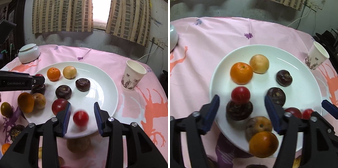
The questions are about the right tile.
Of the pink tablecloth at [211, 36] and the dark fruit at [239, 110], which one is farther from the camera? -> The pink tablecloth.
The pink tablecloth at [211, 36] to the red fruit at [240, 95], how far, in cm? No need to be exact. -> About 22cm.
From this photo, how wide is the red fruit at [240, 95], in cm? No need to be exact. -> About 3cm.
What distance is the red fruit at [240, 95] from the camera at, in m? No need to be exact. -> About 0.13m.
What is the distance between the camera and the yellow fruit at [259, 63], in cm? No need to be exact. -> About 20cm.
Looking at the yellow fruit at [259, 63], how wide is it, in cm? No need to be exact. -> About 5cm.
